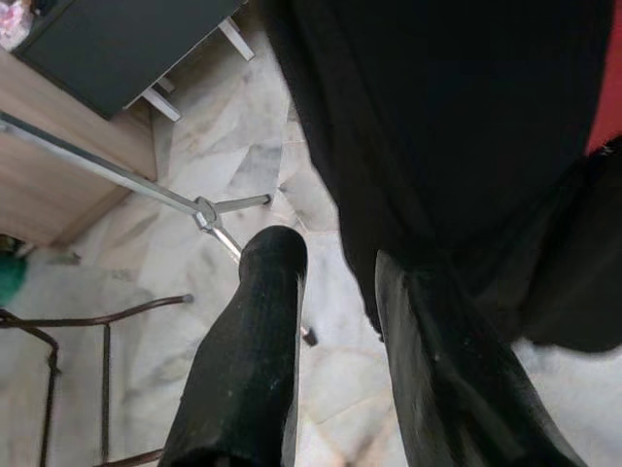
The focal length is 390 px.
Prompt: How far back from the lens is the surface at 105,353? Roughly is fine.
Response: The depth is 39 inches.

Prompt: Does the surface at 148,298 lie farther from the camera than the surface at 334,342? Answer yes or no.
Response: Yes.

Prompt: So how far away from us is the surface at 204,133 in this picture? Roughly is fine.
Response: That's 55 inches.

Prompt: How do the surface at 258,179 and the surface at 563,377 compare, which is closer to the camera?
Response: The surface at 563,377 is nearer the lens.

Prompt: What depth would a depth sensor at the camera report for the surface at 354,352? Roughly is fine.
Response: Depth: 33 inches.

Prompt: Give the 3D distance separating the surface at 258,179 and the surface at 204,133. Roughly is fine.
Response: I'd say 15 inches.

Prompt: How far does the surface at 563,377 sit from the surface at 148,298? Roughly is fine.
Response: Best guess: 42 inches.

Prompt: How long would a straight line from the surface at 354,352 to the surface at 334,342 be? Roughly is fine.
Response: It comes to 2 inches.

